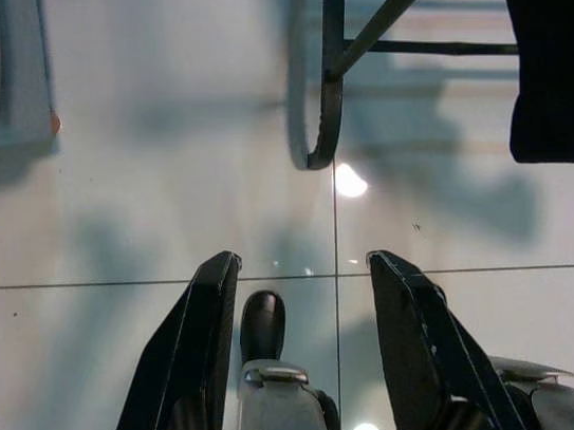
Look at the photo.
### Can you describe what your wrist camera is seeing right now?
I'm looking down at a glossy, pale tiled floor with thin dark grout lines, soft shadows and bright light reflections. My two dark gripper fingers reach in from the bottom, with nothing held between them. At the top there is a bent dark metal frame with a black object to its right, and part of a pale grey object shows in the upper left corner.

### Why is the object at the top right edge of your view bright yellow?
It isn't yellow; the object at the top right edge is black.

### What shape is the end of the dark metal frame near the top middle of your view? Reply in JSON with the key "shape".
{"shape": "curved"}

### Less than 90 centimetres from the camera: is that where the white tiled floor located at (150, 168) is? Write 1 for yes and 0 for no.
1

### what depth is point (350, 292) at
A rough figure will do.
68 centimetres.

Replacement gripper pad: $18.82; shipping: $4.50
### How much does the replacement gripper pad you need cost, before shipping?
It costs $18.82.

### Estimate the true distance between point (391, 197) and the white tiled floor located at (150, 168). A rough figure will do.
38 centimetres.

